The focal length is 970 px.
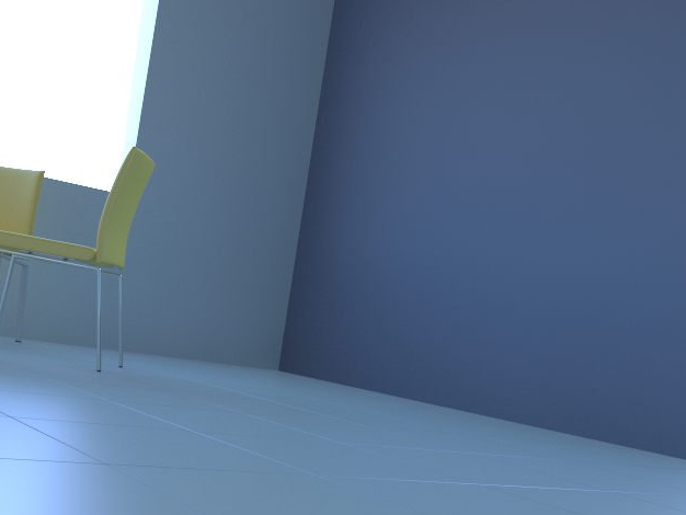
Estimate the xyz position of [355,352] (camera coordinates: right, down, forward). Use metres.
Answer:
(0.06, 0.44, 4.48)

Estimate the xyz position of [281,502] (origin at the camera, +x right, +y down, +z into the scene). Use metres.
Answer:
(-0.08, 0.30, 1.20)

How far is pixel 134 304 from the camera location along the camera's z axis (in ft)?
14.5

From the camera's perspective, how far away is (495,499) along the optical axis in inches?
60.7

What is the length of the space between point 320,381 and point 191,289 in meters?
0.77

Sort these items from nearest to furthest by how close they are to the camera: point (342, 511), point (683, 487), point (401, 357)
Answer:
point (342, 511), point (683, 487), point (401, 357)

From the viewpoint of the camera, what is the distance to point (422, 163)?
4.34m

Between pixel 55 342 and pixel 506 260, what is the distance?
77.6 inches

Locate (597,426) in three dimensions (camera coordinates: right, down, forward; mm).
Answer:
(869, 582, 3402)

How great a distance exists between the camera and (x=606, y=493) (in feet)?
6.11

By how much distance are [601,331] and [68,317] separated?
2.25 metres

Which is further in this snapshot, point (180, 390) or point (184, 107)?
point (184, 107)

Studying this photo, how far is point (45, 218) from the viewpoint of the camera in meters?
4.16

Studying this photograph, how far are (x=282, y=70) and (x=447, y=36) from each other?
3.09ft

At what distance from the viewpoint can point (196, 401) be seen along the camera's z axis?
242 cm

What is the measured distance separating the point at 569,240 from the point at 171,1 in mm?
2165

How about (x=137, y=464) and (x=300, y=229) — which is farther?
(x=300, y=229)

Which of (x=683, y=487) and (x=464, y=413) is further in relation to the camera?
(x=464, y=413)

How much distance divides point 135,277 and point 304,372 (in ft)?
3.15

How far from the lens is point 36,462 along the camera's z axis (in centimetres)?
119

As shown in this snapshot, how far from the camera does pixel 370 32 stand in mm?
4801

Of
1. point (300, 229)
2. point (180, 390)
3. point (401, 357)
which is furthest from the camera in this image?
point (300, 229)

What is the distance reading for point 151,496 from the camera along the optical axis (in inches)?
43.0
